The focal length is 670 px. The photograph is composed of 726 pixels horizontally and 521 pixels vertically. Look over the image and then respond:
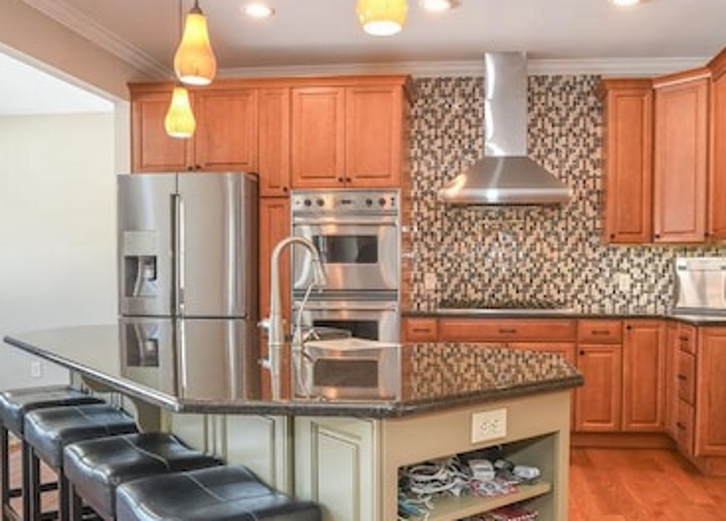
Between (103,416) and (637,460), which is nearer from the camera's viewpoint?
(103,416)

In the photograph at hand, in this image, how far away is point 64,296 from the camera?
580 cm

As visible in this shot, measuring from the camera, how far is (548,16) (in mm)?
3876

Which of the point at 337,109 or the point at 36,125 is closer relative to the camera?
the point at 337,109

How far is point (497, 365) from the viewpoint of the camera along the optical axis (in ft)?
6.13

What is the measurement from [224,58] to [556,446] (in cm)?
402

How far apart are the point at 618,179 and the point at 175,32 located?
3022mm

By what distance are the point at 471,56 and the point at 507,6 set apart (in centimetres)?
87

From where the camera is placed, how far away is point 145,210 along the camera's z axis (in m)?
4.62

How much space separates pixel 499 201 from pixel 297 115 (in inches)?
57.7

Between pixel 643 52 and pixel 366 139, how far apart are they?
1965 mm

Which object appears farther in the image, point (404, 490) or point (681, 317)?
point (681, 317)

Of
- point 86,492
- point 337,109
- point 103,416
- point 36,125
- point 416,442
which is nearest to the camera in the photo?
point 416,442

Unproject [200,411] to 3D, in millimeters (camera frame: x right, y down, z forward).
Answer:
(-341, 326, 1474)

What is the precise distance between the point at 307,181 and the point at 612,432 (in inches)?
103

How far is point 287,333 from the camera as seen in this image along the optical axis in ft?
9.89

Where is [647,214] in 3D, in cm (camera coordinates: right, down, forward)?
(192, -31, 431)

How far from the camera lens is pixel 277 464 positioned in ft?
5.59

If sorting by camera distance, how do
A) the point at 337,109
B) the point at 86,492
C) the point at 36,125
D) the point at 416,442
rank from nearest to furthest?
the point at 416,442 < the point at 86,492 < the point at 337,109 < the point at 36,125

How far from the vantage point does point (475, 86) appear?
4885 millimetres

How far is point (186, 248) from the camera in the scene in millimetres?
4499

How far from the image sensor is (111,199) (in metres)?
5.73

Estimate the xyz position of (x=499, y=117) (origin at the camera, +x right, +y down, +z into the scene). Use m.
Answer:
(0.95, -0.97, 4.57)
